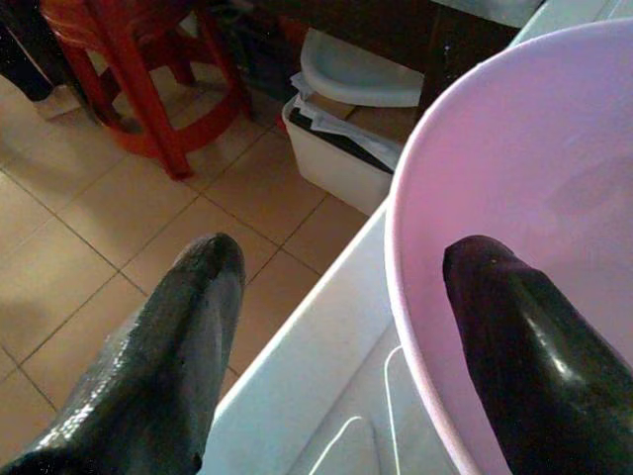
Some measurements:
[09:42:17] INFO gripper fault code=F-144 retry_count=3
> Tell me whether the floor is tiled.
Yes, the floor is covered in beige tiles.
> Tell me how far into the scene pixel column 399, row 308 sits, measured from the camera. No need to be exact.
3 inches
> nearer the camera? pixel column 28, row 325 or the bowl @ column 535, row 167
The bowl @ column 535, row 167
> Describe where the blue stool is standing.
The stool is actually red, and it stands on the tiled floor at the upper left.
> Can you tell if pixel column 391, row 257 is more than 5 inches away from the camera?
No
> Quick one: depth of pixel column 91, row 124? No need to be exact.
46 inches
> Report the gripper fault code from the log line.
The gripper fault code is F-144.
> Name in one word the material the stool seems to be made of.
Plastic
